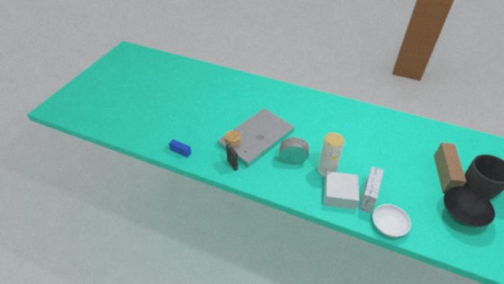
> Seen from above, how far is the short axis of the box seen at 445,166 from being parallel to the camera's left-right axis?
~10°
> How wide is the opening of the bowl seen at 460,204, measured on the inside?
~0.116 metres
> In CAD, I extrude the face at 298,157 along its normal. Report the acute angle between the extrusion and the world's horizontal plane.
~0°
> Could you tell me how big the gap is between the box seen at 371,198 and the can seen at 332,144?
~0.085 metres
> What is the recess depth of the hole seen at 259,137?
~0.006 metres
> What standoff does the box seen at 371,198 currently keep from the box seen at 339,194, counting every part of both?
~0.007 metres
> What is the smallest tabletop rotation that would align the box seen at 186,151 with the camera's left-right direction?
~28°
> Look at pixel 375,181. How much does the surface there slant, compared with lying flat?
~0°
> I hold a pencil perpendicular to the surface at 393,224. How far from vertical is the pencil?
~0°
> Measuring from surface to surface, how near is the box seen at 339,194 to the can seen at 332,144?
~0.009 metres
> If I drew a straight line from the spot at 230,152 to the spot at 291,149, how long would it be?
~0.172 metres
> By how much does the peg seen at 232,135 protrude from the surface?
~0.018 metres
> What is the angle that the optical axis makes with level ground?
~46°
